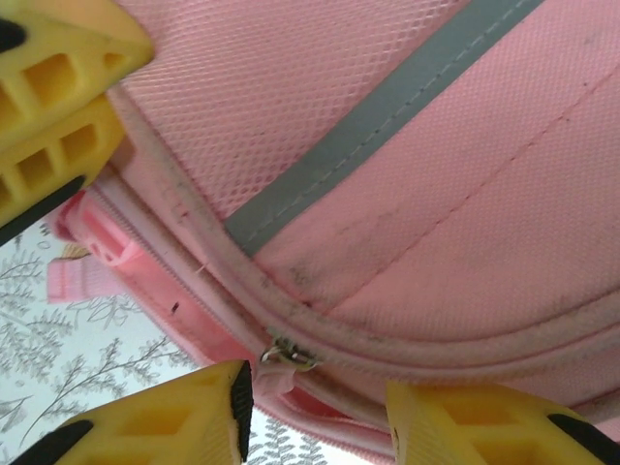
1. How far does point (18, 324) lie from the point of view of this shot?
Measured from the camera, point (18, 324) is 23.4cm away.
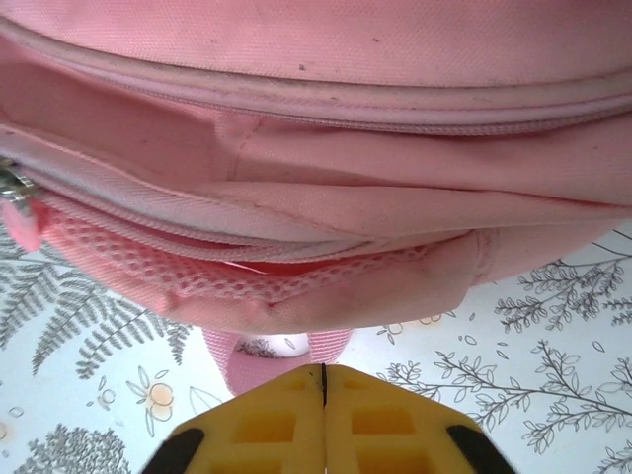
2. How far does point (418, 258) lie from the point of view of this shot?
Measured from the camera, point (418, 258) is 11.7cm away.
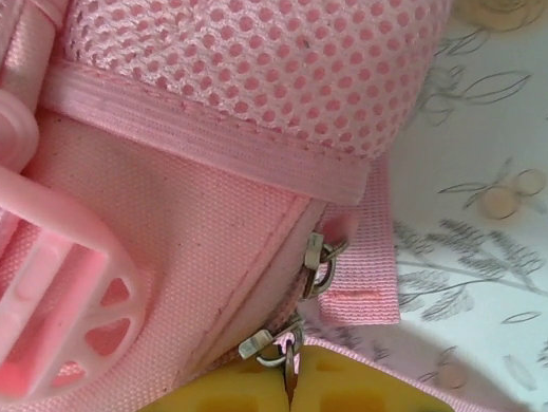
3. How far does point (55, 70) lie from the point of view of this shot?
Measured from the camera, point (55, 70) is 6.5cm away.
